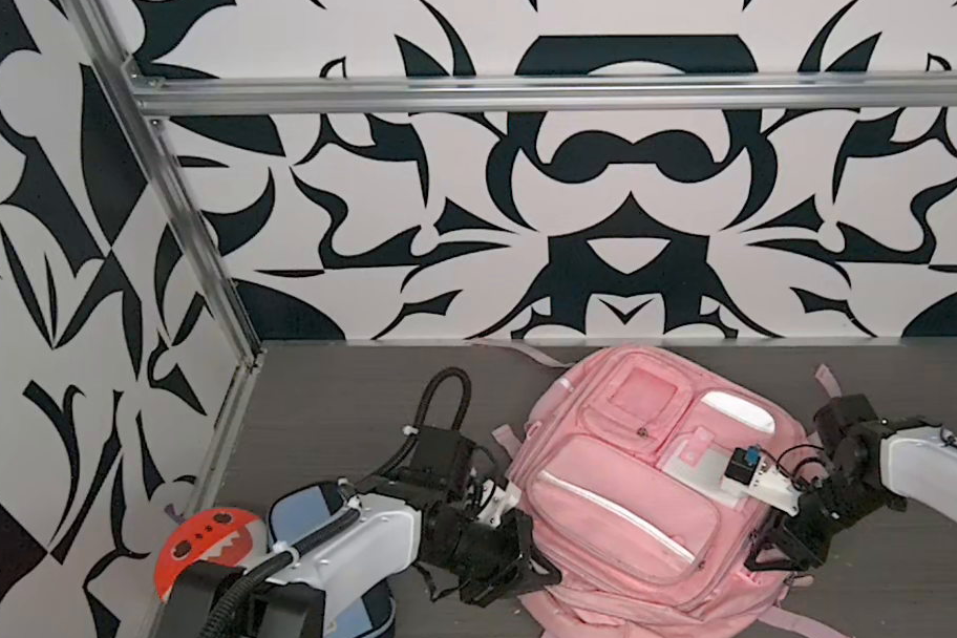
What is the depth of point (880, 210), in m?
1.123
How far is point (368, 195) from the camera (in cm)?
108.3
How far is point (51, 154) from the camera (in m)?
0.836
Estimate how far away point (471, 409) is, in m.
0.881
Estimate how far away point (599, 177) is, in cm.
107.6
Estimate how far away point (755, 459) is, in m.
0.897
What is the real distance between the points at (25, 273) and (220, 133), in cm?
32.3
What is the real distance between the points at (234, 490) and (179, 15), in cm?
58.6
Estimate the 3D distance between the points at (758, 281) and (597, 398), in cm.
33.5
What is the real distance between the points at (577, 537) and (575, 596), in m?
0.068
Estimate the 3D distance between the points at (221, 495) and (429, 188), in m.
0.505
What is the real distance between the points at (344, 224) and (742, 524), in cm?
68.9
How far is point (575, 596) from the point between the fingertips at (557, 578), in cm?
3.5
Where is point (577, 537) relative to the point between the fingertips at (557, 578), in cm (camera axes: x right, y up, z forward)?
2.2, 4.5, 0.7
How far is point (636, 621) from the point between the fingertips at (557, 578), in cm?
10.0
